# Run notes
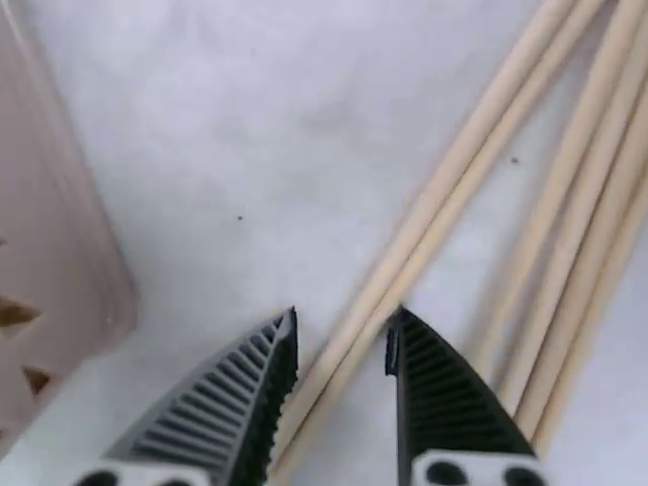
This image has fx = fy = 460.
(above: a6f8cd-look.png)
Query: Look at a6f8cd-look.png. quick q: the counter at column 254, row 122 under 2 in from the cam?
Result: No.
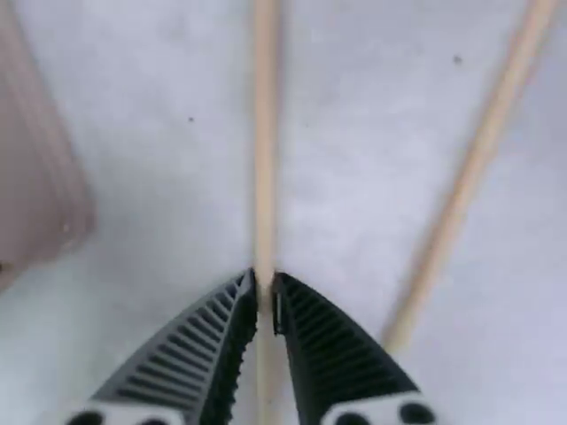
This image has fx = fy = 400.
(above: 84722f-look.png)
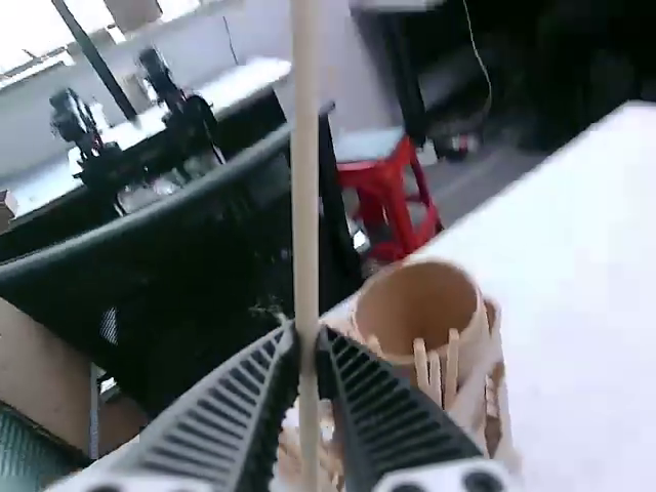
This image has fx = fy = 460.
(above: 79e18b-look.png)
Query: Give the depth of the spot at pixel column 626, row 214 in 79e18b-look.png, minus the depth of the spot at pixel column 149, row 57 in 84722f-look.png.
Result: 15.8 in.
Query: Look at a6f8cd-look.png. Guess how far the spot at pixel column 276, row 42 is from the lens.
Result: 3.9 in.
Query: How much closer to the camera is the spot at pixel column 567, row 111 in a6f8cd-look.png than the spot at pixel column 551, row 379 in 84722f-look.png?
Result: 1.2 in.
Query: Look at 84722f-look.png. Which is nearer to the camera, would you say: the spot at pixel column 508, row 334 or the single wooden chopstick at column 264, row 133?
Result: The single wooden chopstick at column 264, row 133.
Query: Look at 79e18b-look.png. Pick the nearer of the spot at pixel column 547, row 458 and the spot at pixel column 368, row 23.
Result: The spot at pixel column 547, row 458.
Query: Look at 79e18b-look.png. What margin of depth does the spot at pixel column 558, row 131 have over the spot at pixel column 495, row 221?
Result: 42.4 in.
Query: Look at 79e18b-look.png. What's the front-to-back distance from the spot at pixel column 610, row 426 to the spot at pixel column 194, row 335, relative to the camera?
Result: 11.1 in.
